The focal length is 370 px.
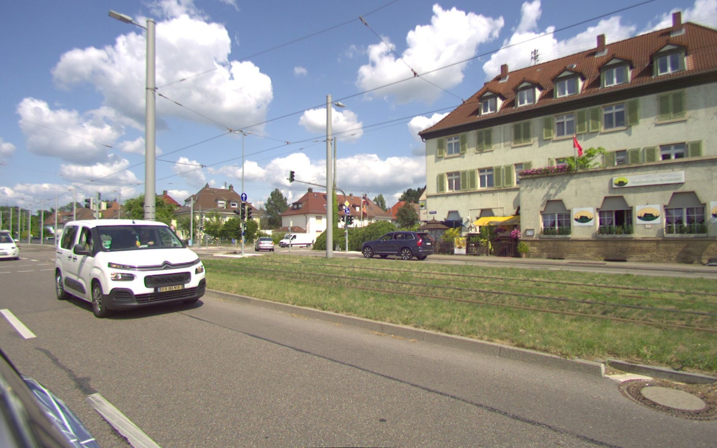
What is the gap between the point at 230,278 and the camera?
35.2 feet

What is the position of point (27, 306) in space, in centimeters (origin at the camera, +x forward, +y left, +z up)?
(745, 651, -163)

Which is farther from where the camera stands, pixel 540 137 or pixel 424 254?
pixel 540 137

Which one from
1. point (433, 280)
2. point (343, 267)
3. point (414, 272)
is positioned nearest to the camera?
point (433, 280)

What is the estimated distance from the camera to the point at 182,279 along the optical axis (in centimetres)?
749

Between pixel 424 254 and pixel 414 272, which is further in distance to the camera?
pixel 424 254

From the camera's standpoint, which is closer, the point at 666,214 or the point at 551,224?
the point at 666,214

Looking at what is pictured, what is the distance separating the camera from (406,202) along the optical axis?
214 ft

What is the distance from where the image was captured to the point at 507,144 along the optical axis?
2847cm

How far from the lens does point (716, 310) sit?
6221mm

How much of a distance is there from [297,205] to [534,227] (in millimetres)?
58789

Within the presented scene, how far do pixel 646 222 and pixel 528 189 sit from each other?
612 centimetres

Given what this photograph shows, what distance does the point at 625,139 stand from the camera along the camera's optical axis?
2366 cm

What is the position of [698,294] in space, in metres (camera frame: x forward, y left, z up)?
(7.95, -7.38, -1.49)

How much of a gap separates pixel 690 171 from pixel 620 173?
2.79 metres

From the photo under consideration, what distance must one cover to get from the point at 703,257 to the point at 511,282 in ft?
47.3

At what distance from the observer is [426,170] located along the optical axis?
108 ft

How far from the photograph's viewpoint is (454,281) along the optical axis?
10.4 meters

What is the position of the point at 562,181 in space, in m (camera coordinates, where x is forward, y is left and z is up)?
(21.91, -12.33, 2.37)

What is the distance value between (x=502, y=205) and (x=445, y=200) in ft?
15.6

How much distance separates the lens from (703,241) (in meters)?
17.8

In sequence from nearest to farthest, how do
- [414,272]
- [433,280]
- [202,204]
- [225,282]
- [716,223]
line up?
[225,282], [433,280], [414,272], [716,223], [202,204]

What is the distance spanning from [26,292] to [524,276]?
13.7 metres
